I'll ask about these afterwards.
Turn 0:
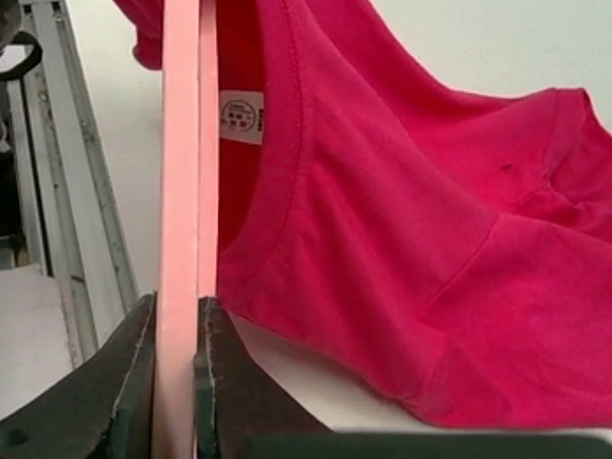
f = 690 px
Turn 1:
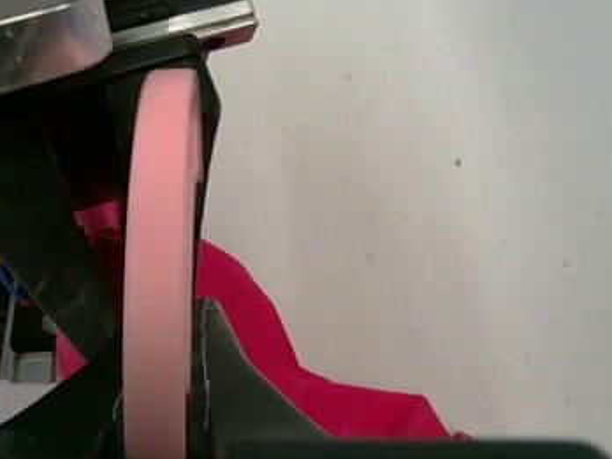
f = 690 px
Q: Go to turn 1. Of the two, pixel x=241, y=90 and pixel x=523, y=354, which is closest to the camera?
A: Pixel x=523, y=354
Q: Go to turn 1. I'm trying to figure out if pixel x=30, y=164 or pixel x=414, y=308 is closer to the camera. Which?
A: Pixel x=30, y=164
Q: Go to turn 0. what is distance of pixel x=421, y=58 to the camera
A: ~63.5 cm
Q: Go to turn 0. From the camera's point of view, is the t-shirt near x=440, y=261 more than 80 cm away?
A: No
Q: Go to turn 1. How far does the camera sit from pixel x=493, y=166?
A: ~54.3 cm
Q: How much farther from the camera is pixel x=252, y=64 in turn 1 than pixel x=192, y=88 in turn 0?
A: 48.4 cm
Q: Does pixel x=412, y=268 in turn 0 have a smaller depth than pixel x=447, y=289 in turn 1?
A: Yes
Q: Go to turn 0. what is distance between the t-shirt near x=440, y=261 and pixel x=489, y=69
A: ~29.5 cm
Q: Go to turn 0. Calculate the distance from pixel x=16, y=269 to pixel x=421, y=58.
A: ~40.1 cm
